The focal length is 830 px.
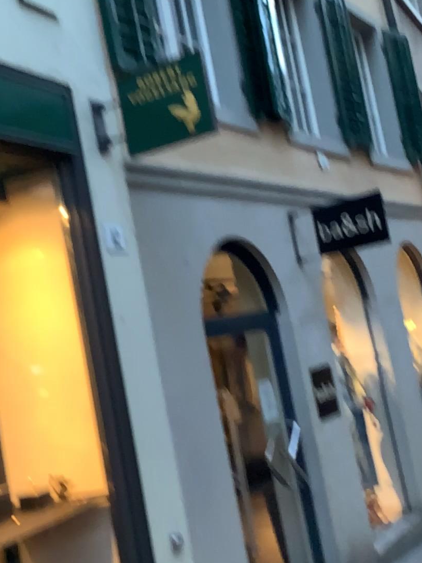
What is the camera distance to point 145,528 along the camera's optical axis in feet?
14.3

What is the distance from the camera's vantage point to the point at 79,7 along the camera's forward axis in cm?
470

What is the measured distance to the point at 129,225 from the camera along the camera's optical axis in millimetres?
4793

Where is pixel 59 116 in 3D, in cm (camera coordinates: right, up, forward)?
(-79, 87, 436)

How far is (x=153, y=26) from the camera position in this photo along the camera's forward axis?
4.69 meters

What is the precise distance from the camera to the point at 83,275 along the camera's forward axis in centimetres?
443

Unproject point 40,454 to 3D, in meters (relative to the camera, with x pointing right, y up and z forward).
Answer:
(-0.91, -0.92, 4.49)

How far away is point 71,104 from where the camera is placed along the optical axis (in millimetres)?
4464

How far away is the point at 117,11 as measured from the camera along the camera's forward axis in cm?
468

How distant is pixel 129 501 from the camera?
4.34 meters

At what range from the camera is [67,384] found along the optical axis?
446 cm

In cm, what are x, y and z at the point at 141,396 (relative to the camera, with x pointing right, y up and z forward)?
(-38, -62, 456)
